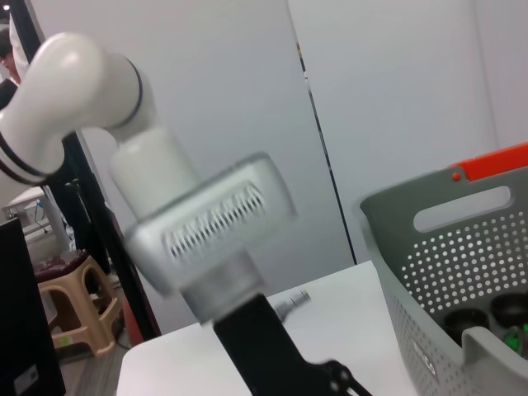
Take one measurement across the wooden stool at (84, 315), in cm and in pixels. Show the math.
Real size ≈ 55.2 cm
Edge pixels: (68, 252), (95, 355)
Size in the image = √((95 − 68)² + (355 − 252)²) = 106 px
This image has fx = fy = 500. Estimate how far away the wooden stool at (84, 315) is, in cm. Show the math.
Depth = focal length × real size ÷ size in the image = 500 × 55.2 ÷ 106 = 260.4 cm
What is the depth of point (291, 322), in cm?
72.8
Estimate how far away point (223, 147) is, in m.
0.875
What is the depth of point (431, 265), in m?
0.574
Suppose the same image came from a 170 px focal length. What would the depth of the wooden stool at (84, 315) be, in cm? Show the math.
Depth = focal length × real size ÷ size in the image = 170 × 55.2 ÷ 106 = 88.5 cm
